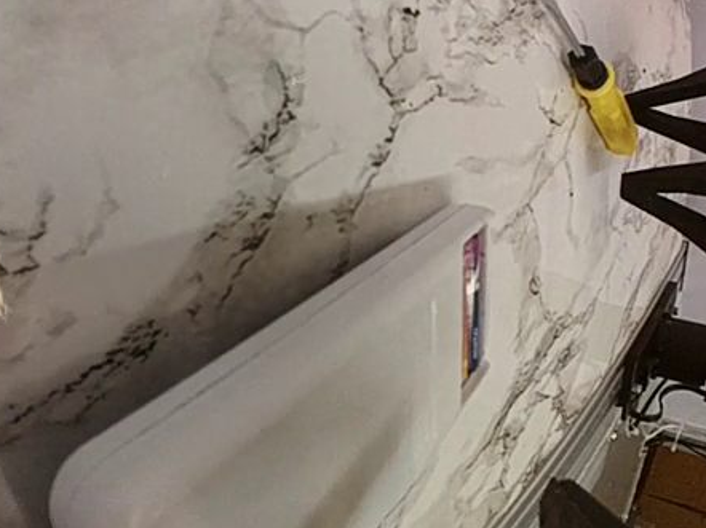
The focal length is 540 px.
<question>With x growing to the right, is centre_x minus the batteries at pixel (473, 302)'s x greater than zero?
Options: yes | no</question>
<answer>no</answer>
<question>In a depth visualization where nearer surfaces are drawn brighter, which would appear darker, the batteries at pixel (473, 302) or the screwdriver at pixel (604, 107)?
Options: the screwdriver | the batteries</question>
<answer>the screwdriver</answer>
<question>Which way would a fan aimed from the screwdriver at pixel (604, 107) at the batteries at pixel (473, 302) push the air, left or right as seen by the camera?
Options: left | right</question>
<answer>left</answer>
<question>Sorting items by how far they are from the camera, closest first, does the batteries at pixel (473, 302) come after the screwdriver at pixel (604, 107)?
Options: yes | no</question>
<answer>no</answer>
